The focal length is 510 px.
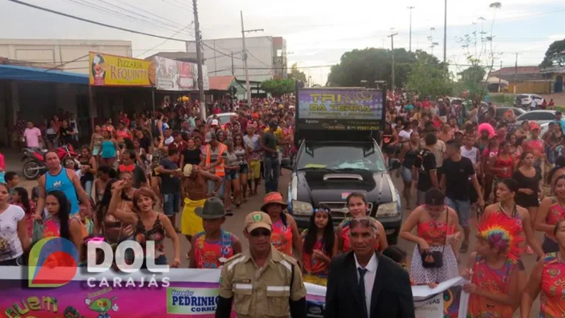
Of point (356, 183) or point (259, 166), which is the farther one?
point (259, 166)

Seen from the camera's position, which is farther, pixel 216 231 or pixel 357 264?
pixel 216 231

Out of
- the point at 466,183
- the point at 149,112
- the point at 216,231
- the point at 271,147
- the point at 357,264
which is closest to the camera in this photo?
the point at 357,264

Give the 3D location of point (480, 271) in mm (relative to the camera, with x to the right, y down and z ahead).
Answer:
(1602, 913, 4094)

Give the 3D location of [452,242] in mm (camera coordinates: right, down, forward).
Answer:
(1661, 816, 4929)

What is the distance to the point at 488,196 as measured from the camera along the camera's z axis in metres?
10.0

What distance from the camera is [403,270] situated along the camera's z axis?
10.0 ft

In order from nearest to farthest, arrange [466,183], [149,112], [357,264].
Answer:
[357,264] < [466,183] < [149,112]

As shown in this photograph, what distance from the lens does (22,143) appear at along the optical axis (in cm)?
2019

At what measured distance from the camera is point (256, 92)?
235 ft

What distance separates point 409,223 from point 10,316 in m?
3.83

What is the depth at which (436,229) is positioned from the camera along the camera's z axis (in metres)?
5.04

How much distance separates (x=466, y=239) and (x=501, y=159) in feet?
6.16

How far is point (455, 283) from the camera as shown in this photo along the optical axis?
415 cm

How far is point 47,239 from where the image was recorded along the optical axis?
17.4ft

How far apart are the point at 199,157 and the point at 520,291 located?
21.5 ft

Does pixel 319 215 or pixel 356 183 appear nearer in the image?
pixel 319 215

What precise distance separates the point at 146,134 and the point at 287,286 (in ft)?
41.0

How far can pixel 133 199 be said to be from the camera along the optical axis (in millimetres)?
5339

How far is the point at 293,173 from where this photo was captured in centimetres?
867

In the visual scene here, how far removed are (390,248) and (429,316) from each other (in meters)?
0.69

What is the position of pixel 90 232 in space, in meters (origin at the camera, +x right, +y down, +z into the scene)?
(-2.32, 0.88, 6.14)

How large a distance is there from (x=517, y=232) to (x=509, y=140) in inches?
185
